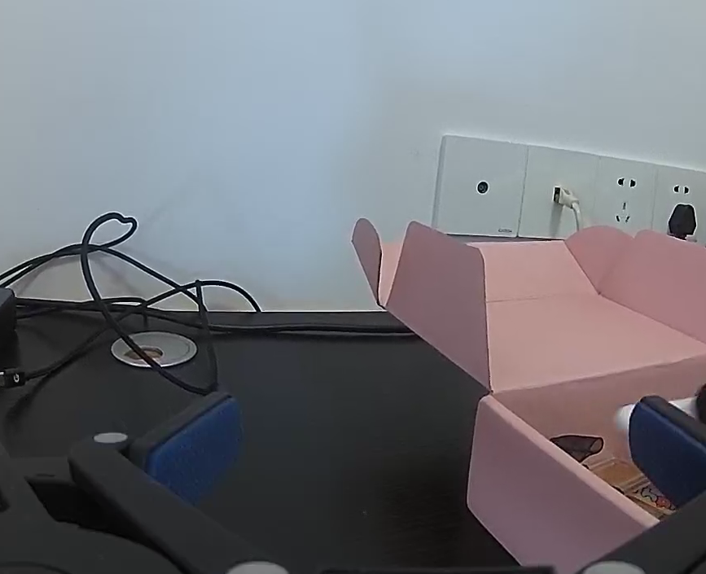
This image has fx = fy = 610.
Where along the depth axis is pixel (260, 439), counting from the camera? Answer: 31 centimeters
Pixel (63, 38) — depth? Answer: 42 centimeters
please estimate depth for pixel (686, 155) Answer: 60 centimeters
